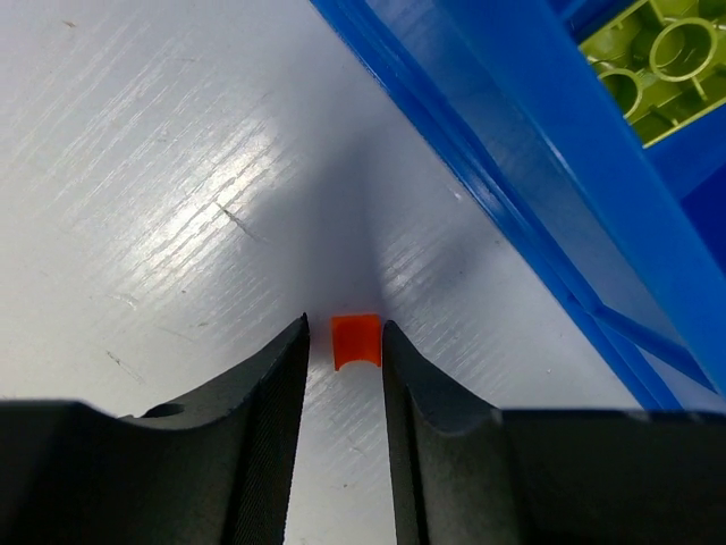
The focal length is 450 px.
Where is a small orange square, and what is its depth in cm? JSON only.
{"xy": [356, 334], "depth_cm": 15.2}
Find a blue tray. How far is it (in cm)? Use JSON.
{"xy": [616, 221], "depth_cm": 6.2}
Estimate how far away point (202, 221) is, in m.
0.140
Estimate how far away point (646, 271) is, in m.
0.065
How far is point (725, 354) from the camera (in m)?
0.070
